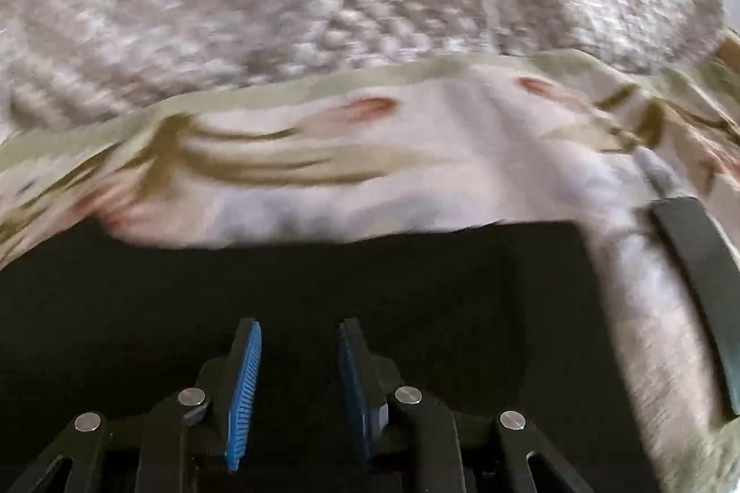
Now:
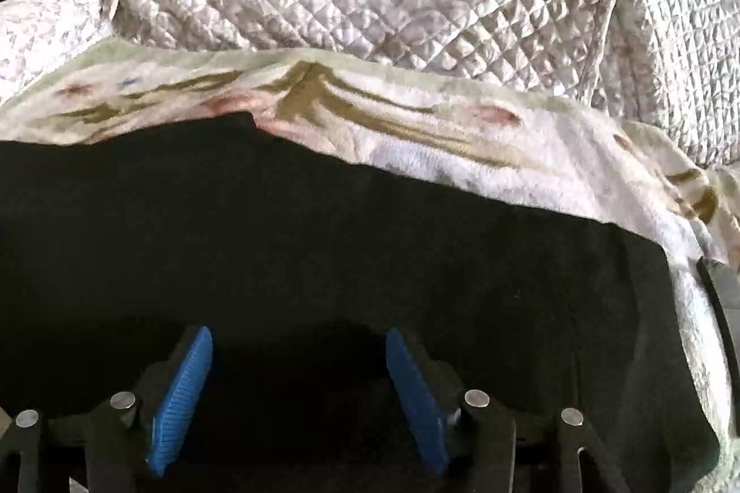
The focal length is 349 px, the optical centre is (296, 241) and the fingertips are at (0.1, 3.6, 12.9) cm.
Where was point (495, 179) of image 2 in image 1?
[352, 203]
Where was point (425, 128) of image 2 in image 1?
[280, 158]
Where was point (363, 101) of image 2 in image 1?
[219, 146]
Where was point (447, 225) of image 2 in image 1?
[281, 288]
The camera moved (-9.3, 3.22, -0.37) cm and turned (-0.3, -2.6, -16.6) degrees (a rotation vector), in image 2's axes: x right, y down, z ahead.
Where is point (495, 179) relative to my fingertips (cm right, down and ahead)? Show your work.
Same point in image 1: (352, 203)
Lens distortion: too large to triangulate
Depth by eye ~ 21.9 cm
Right of the camera ~ 14.3 cm
Down from the camera ~ -4.5 cm
Offset = (right, down, depth) - fingertips = (14.3, -4.5, 21.9) - (0.1, 3.6, 12.9) = (14.2, -8.1, 9.0) cm
Between the fingers? no
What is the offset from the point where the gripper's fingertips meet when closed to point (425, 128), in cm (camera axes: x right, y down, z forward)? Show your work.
Same point in image 1: (280, 158)
Lens distortion: too large to triangulate
Depth by eye ~ 27.4 cm
Right of the camera ~ 11.1 cm
Down from the camera ~ -9.8 cm
Offset = (right, down, depth) - fingertips = (11.1, -9.8, 27.4) - (0.1, 3.6, 12.9) = (11.0, -13.4, 14.5) cm
Between the fingers? no
